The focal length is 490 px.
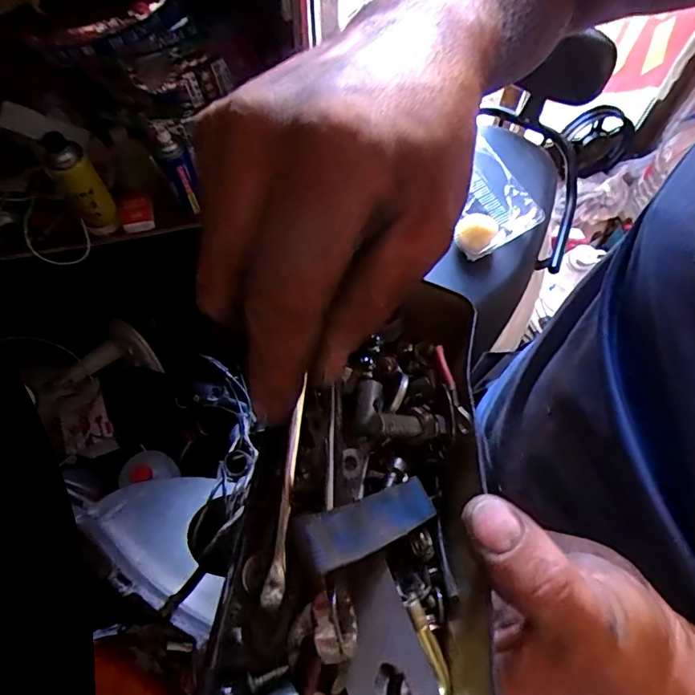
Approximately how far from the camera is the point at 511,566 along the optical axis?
0.154m

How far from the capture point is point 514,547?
155 millimetres

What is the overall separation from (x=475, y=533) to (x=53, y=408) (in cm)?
134.6

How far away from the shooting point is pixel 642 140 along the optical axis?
73.28 inches

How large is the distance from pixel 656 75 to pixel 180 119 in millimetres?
1665

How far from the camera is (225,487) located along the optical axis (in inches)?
20.83

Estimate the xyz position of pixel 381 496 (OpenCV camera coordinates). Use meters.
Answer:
(0.013, 0.056, 0.184)

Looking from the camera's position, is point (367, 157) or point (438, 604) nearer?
point (367, 157)

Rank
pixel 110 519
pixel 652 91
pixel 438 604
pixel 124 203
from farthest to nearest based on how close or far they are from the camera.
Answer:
pixel 652 91
pixel 124 203
pixel 110 519
pixel 438 604

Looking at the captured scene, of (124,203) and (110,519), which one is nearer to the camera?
(110,519)

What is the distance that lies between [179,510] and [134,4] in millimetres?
673

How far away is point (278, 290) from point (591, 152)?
2081 mm

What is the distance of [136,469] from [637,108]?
6.611 ft

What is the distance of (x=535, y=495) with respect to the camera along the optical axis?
0.352 metres

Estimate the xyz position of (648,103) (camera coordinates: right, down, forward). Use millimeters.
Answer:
(1081, -877, 1762)

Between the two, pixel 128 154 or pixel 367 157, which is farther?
pixel 128 154

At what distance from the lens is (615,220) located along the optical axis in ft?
5.788

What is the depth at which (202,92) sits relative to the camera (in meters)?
0.832

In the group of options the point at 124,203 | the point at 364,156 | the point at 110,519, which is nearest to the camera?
the point at 364,156

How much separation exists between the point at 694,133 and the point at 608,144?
1.036ft

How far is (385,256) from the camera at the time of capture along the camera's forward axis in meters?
0.155

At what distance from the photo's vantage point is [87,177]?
818mm

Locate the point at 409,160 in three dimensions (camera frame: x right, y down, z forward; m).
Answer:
(0.018, -0.053, 0.138)
